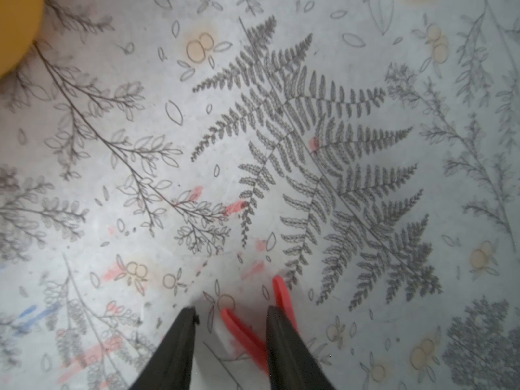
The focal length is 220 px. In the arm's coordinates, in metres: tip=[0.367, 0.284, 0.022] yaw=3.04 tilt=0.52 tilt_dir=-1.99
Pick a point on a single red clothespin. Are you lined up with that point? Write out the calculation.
Single red clothespin: pixel (242, 334)
Spot straight below the gripper: (230, 315)
Gap right in the image: about 0.006 m
Gap up in the image: about -0.007 m
Image right, in the arm's axes = (cos(yaw), sin(yaw)) = (cos(3.04), sin(3.04)) = (-0.995, 0.101)
Image up, in the arm's axes = (-sin(yaw), cos(yaw)) = (-0.101, -0.995)
Move = gap right * image right + gap up * image up = 0.006 * (-0.995, 0.101) + (-0.007) * (-0.101, -0.995) = (-0.005, 0.008) m
Target = tip + move = (0.367, 0.284) + (-0.005, 0.008) = (0.362, 0.292) m
Length of the move = sqrt((-0.005)^2 + 0.008^2) = 0.009 m
Lined up (within 0.02 m)? 0.009 < 0.02, so yes
